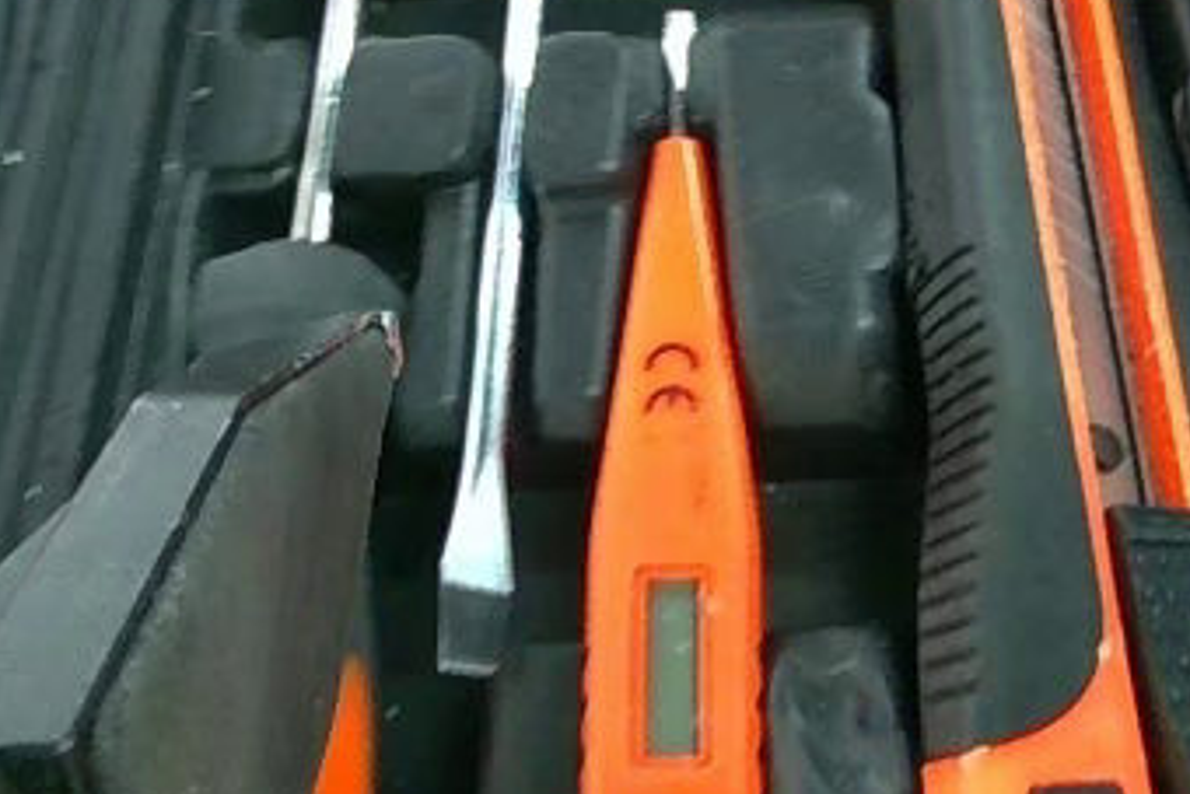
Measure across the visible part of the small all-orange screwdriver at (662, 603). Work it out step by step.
True size ≈ 1.7 cm
Edge pixels: (587, 601), (766, 606)
Size in pixels = sqrt((766 - 587)^2 + (606 - 601)^2) = 179 px
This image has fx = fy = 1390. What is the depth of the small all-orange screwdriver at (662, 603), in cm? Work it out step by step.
Distance = focal length * true size / size in pixels = 1390 * 1.7 / 179 = 13.2 cm
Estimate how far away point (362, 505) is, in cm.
10.0
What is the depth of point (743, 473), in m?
0.136
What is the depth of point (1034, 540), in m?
0.122
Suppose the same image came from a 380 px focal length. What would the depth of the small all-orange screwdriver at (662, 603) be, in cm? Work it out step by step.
Distance = focal length * true size / size in pixels = 380 * 1.7 / 179 = 3.6 cm
